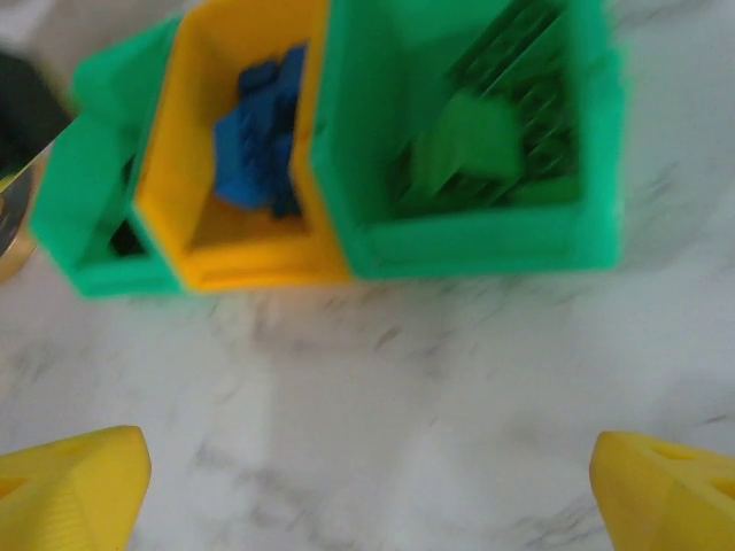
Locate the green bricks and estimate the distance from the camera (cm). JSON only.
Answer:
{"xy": [482, 142], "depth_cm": 20.1}

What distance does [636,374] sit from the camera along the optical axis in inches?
7.42

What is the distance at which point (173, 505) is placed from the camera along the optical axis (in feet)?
0.937

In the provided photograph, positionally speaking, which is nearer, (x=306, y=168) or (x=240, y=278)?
(x=306, y=168)

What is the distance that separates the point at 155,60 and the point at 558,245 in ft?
1.004

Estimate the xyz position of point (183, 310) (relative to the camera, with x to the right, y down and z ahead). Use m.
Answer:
(-0.136, 0.023, 0.332)

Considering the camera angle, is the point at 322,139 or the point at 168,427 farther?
the point at 168,427

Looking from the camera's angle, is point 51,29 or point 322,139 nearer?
point 322,139

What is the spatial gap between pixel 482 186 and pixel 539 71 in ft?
0.224

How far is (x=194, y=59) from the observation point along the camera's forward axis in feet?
0.950

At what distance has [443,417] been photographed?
221 mm

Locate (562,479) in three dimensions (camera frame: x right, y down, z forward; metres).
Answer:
(0.083, 0.085, 0.191)

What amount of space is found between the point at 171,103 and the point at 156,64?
8.2 cm

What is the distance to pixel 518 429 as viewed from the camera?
0.669 feet

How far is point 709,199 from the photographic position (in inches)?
7.64

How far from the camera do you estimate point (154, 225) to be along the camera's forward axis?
0.857ft

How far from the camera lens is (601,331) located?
7.85 inches

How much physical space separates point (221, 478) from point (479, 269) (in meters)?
0.201
